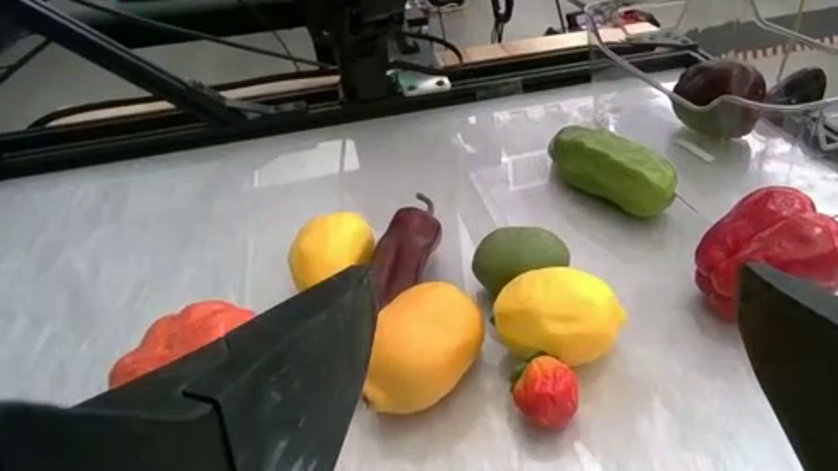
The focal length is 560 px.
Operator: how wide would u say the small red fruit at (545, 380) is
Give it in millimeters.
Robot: About 31 millimeters, judging by the image.
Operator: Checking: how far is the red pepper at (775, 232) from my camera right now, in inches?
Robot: Maybe 11.9 inches.
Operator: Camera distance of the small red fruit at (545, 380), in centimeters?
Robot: 26.8 centimeters.
